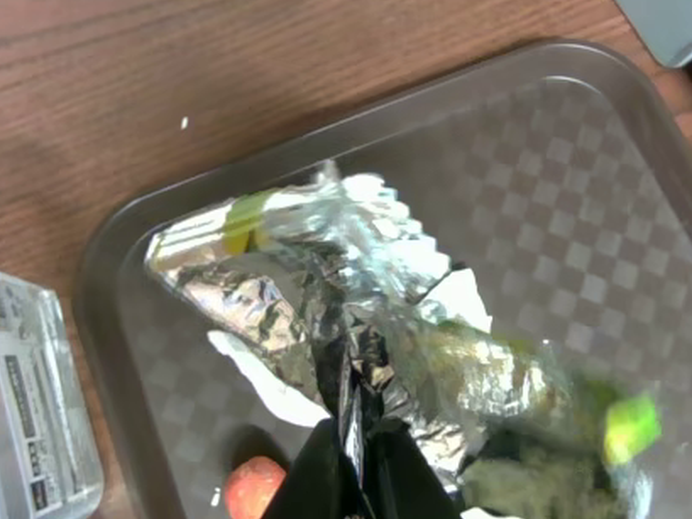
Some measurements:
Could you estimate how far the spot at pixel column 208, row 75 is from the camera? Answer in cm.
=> That's 28.9 cm.
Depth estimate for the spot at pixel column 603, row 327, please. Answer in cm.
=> Roughly 26.0 cm.
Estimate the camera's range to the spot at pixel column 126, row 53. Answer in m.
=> 0.292 m, roughly.
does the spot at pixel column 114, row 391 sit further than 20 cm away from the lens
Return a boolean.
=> true
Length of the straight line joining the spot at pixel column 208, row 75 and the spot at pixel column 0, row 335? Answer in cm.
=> 16.2 cm or so.
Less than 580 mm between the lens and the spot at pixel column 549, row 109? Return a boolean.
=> true
